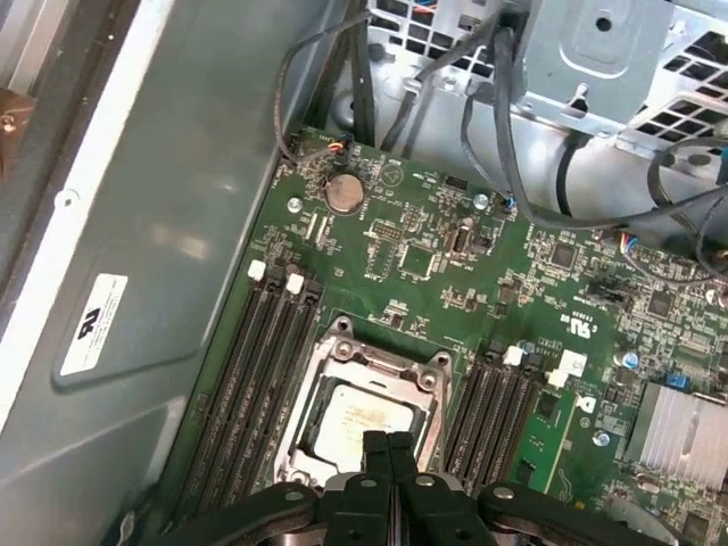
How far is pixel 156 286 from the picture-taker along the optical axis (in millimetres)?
161

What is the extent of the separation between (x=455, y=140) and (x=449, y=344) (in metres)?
0.117

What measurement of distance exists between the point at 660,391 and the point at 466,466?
0.346 ft

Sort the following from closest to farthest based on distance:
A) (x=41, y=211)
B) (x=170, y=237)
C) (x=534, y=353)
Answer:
(x=41, y=211) → (x=170, y=237) → (x=534, y=353)

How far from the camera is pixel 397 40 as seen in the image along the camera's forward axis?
0.822 feet

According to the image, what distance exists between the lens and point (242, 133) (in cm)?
19.1

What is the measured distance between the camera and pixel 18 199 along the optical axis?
9.2 cm

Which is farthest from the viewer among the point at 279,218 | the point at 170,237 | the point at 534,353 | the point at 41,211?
the point at 279,218

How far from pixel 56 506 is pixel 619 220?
0.897 feet

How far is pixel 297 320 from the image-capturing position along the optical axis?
23.9 cm

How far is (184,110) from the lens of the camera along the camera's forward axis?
138mm

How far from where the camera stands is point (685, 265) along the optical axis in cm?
24.3

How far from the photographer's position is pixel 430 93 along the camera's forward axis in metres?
0.264

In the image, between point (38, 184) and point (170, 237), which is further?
point (170, 237)

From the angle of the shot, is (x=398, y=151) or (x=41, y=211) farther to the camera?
(x=398, y=151)

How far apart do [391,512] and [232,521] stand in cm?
3.6

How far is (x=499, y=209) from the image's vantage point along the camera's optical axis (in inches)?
9.63

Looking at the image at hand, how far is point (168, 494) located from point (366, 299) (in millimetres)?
145

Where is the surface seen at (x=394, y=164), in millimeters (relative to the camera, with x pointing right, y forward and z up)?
(18, 246, 62)

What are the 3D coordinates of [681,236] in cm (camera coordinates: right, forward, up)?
(18.3, 25.5, 2.4)

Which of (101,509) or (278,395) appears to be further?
(278,395)

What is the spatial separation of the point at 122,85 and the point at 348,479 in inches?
4.16

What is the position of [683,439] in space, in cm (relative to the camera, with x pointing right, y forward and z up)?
(16.3, 22.6, -8.2)
